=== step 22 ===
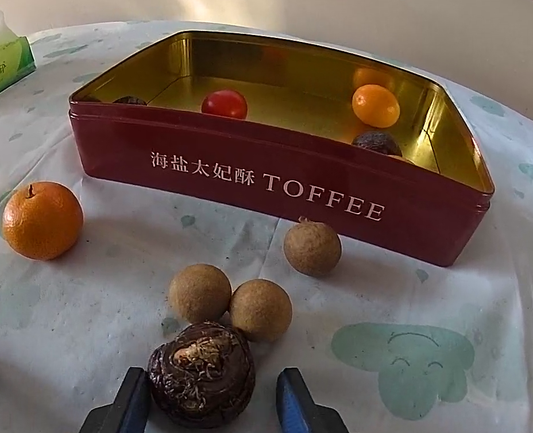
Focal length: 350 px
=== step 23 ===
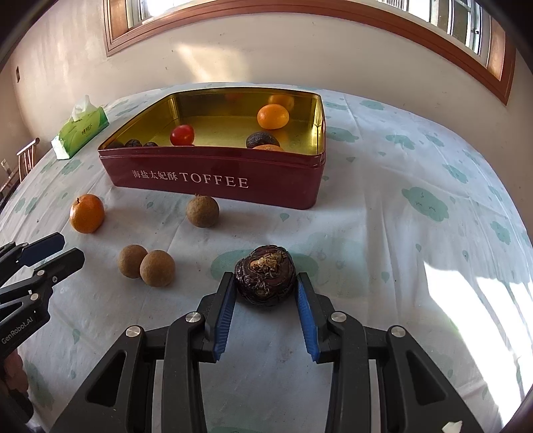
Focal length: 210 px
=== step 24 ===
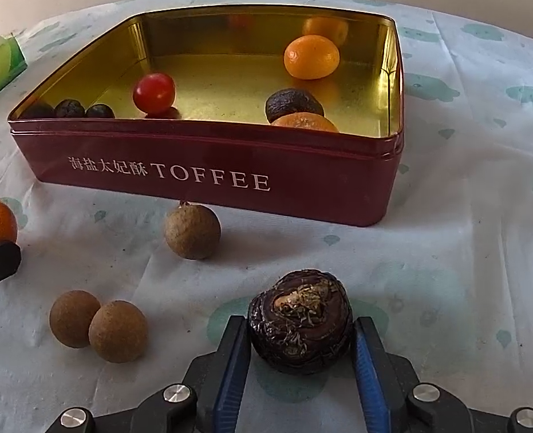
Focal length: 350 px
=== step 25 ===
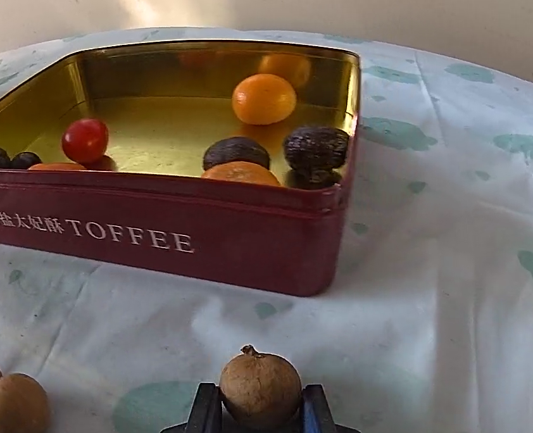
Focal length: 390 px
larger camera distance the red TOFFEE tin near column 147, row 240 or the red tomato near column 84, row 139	the red tomato
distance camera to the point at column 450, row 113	29.6 centimetres
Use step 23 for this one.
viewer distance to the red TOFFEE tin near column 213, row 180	15.9 centimetres
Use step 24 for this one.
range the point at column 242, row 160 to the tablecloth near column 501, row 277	13.2 centimetres
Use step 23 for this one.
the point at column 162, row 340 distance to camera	6.7 centimetres
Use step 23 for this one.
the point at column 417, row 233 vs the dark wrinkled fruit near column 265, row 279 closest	the dark wrinkled fruit near column 265, row 279
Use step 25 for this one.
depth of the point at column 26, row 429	9.7 centimetres
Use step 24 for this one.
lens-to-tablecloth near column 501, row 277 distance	13.7 centimetres
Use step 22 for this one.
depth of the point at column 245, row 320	11.7 centimetres
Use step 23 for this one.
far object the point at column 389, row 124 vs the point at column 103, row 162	the point at column 389, row 124
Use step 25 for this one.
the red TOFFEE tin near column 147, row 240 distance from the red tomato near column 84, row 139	11.0 centimetres
